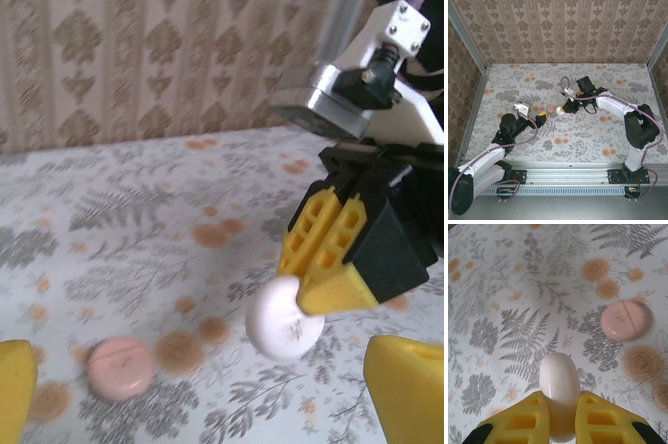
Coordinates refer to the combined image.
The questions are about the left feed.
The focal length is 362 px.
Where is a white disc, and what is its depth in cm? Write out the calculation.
Position in the image: (282, 319)
Edges: (261, 289), (304, 354)
Size in the image = sqrt((304 - 261)^2 + (354 - 289)^2) = 78 px
Actual size: about 4.4 cm
Depth = focal length * actual size / size in the image = 362 * 4.4 / 78 = 20.4 cm
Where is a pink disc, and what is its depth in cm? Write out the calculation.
Position in the image: (118, 368)
Edges: (87, 376), (155, 361)
Size in the image = sqrt((155 - 87)^2 + (376 - 361)^2) = 70 px
Actual size: about 5.0 cm
Depth = focal length * actual size / size in the image = 362 * 5.0 / 70 = 25.9 cm
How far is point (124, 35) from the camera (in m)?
0.536
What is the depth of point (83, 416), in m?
0.250
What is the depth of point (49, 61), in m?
0.495
